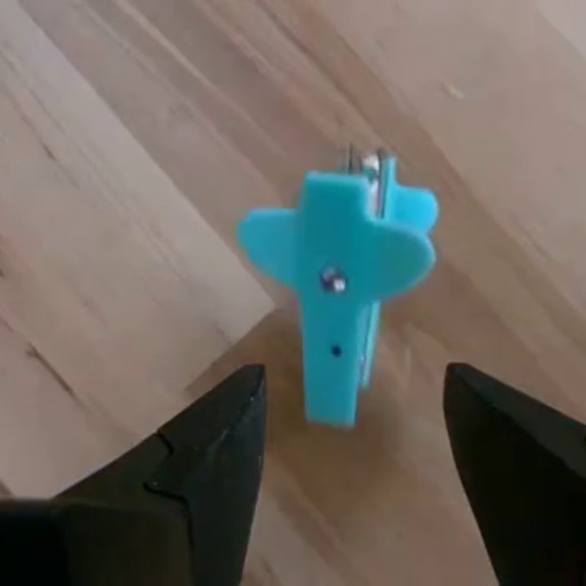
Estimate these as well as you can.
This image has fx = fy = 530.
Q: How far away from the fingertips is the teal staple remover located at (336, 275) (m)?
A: 0.029 m
